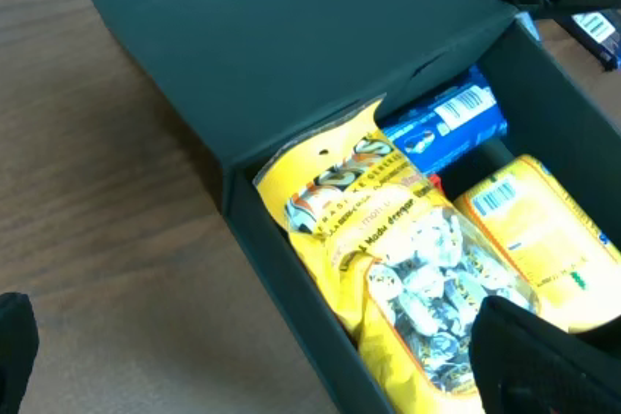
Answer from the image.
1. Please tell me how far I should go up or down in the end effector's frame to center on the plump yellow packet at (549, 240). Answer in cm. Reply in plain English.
The gripper's vertical error to the plump yellow packet at (549, 240), expressed in its own frame, is 8.3cm down.
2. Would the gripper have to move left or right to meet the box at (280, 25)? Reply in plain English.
Horizontally, the box at (280, 25) is offset from the gripper to the right.
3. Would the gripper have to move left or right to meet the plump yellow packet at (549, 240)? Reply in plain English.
Horizontally, the plump yellow packet at (549, 240) is offset from the gripper to the right.
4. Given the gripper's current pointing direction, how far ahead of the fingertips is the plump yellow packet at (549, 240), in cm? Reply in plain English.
Along the gripper's pointing direction, the plump yellow packet at (549, 240) lies ahead of the fingertips by 13.7cm.
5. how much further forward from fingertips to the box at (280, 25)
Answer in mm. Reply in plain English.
In the gripper's forward direction, the gap from the tips to the box at (280, 25) measures 232mm.
